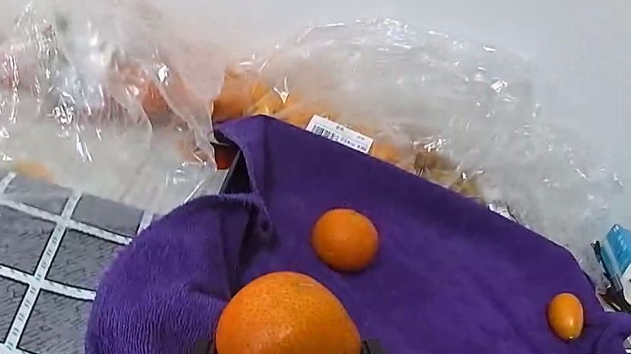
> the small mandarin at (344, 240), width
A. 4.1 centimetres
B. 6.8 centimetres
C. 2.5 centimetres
A
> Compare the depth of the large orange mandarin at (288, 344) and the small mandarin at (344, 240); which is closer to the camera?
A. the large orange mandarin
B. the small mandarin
A
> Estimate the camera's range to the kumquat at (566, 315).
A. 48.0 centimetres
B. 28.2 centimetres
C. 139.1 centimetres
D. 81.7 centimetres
B
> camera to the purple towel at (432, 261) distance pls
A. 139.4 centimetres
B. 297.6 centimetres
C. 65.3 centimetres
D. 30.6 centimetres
D
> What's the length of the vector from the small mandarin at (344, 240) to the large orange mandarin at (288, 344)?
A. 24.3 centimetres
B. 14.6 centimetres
B
